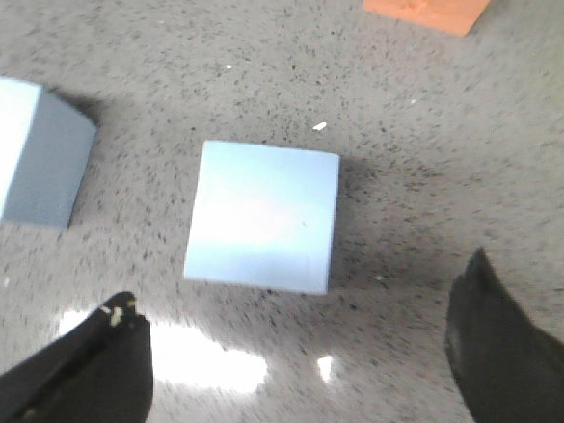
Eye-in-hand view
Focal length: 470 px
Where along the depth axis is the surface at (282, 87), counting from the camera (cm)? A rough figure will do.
about 26 centimeters
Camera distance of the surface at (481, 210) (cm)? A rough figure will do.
about 25 centimeters
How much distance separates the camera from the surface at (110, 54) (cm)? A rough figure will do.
about 26 centimeters
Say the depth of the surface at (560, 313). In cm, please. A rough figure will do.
about 25 centimeters
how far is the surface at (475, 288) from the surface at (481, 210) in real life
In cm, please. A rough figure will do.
about 16 centimeters
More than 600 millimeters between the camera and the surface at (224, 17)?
no
